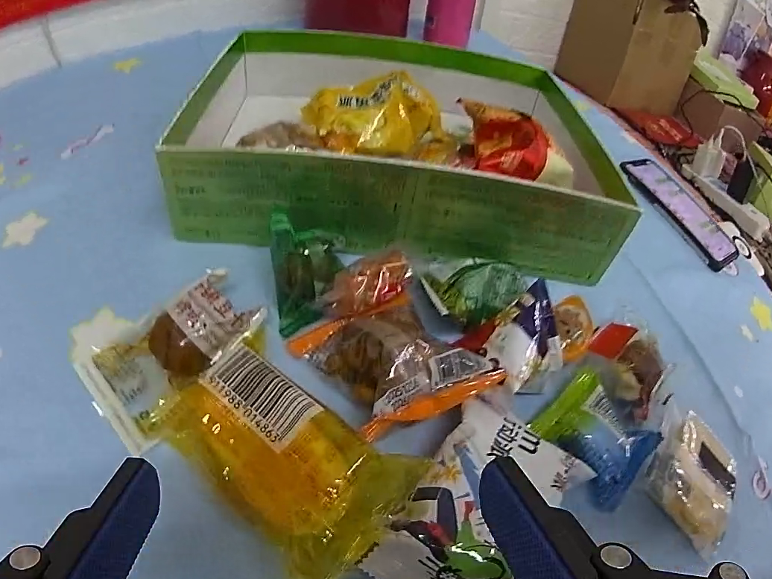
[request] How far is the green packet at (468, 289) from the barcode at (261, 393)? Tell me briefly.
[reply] Just about 4.5 in.
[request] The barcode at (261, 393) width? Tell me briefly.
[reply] 0.9 in or so.
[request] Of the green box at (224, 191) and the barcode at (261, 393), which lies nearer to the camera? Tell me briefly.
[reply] Closer: the barcode
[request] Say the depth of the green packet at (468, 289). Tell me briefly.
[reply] The camera is 8.5 in from the green packet at (468, 289).
